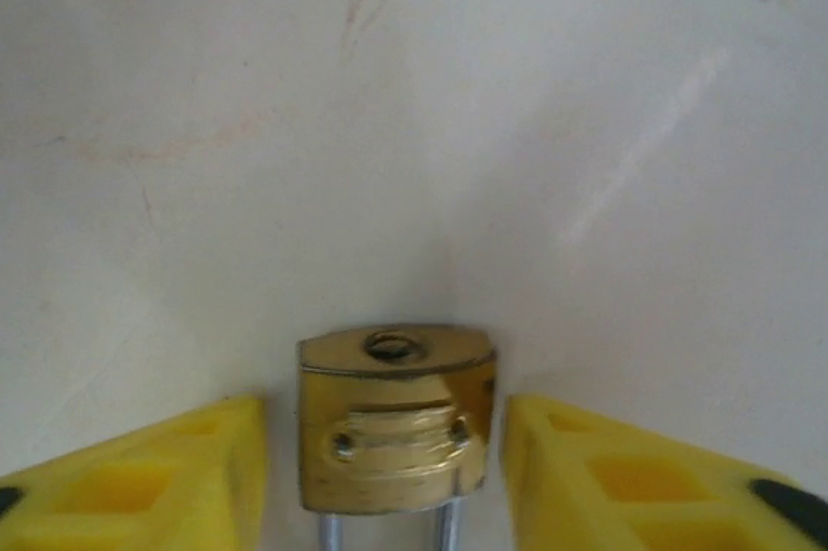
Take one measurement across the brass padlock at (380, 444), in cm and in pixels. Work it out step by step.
True size: about 2.9 cm
Edge pixels: (298, 444), (489, 444)
Size in the image = 489 - 298 = 191 px
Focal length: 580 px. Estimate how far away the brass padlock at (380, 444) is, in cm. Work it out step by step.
Depth = focal length * true size / size in the image = 580 * 2.9 / 191 = 8.8 cm
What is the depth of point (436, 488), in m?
0.085
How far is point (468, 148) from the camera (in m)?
0.087
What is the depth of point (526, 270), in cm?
9.3
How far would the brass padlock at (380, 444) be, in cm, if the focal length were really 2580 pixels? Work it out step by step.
Depth = focal length * true size / size in the image = 2580 * 2.9 / 191 = 39.2 cm
